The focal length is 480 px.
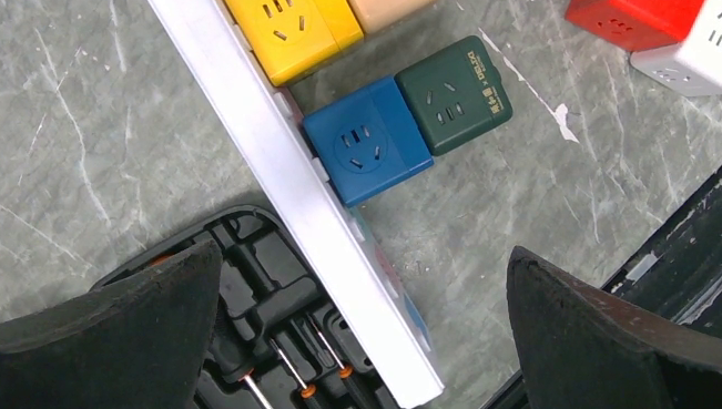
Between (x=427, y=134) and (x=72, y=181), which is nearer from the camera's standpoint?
(x=427, y=134)

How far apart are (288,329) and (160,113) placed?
6.76 inches

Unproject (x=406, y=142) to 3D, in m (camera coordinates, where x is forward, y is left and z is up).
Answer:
(0.277, -0.027, 0.036)

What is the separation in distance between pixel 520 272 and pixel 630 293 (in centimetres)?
31.1

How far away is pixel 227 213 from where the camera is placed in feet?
1.014

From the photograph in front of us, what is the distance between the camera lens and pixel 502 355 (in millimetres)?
381

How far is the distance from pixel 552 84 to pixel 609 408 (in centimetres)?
31.1

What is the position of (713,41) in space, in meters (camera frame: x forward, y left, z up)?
(0.293, -0.227, 0.105)

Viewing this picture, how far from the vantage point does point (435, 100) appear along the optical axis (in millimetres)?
283

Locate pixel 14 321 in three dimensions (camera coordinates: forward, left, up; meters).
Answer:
(0.086, 0.060, -0.020)

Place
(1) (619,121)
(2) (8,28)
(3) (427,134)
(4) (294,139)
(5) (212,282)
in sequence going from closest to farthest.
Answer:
1. (5) (212,282)
2. (4) (294,139)
3. (3) (427,134)
4. (2) (8,28)
5. (1) (619,121)

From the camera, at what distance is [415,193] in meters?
0.352

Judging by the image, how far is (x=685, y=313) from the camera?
38.4 cm

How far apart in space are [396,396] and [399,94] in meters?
0.181

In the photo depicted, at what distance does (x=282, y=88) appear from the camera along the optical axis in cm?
29.6

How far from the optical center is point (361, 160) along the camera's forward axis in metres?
0.279

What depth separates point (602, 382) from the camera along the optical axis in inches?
3.24

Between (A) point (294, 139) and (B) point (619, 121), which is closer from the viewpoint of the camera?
(A) point (294, 139)

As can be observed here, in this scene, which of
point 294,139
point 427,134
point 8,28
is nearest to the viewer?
point 294,139

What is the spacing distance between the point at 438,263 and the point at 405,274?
2.7cm

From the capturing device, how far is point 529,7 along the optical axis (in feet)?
1.102

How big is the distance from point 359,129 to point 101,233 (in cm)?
19.8

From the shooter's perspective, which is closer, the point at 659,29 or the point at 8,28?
the point at 659,29
